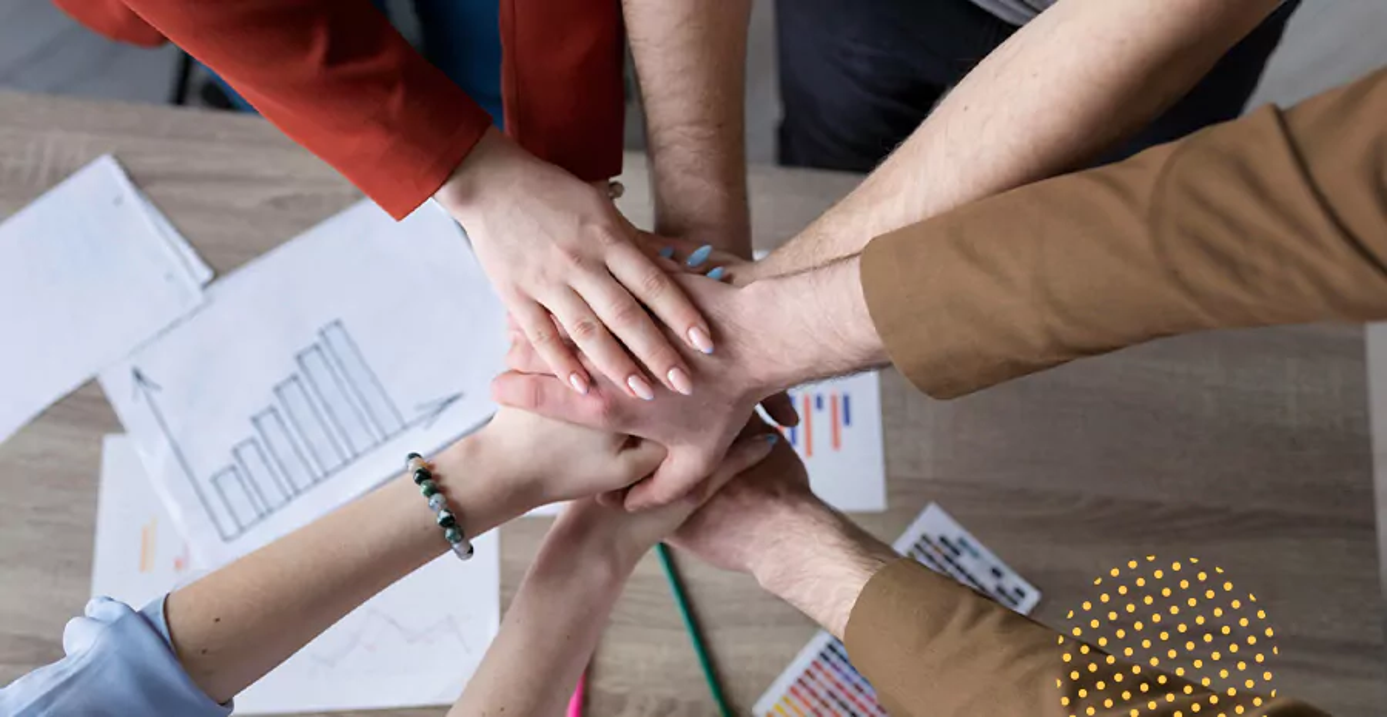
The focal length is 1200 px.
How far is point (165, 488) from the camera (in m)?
0.771
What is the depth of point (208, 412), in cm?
78.9
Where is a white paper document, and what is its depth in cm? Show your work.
Location: (313, 375)
Endpoints: (153, 480), (480, 270)
Span in the image = sqrt((480 - 153)^2 + (480 - 270)^2) = 389 px
True span: about 25.8 cm
Distance = focal length * true span / span in the image = 1200 * 25.8 / 389 = 79.6 cm
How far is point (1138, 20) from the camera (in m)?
0.608
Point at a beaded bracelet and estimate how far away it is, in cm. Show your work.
Location: (439, 506)
Endpoints: (410, 454), (467, 558)
Span in the image = sqrt((467 - 410)^2 + (558 - 454)^2) = 119 px
True span: about 7.1 cm
Distance = focal length * true span / span in the image = 1200 * 7.1 / 119 = 71.6 cm
